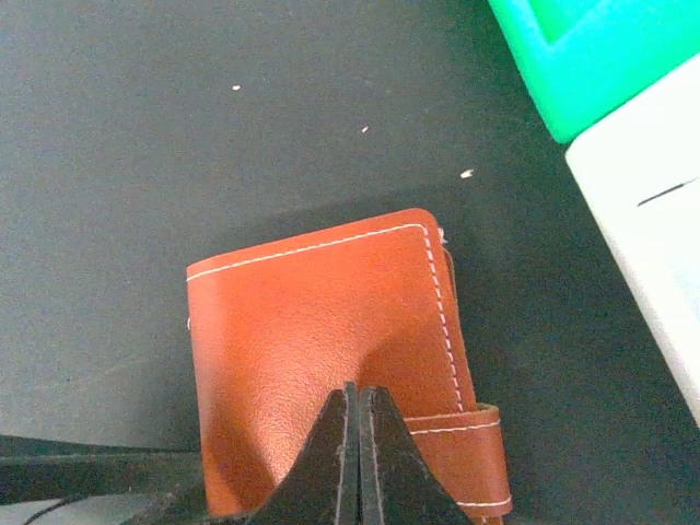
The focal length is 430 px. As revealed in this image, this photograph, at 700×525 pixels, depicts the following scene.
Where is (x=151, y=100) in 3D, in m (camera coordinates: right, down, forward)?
(-0.068, -0.057, 0.148)

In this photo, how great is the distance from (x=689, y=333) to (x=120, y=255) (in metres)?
0.156

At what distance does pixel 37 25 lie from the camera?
169 millimetres

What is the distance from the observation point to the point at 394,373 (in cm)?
9.9

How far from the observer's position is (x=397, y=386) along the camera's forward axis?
0.099m

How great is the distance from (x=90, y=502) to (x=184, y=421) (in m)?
0.048

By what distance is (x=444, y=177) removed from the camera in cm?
11.4

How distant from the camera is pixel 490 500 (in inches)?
3.51

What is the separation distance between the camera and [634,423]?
0.317ft

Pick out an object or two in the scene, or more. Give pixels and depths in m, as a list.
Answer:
- narrow strap [465, 421]: 0.091 m

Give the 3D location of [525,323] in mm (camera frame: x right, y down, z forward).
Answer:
(44, 15, 105)

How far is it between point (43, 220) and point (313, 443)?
0.497ft

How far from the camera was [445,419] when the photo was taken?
3.64 inches

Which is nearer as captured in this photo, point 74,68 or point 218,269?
point 218,269

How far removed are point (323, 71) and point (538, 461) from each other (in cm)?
12.1

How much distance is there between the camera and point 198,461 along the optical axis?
0.123m

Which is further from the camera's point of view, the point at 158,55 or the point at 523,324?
the point at 158,55

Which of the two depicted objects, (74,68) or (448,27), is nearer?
(448,27)
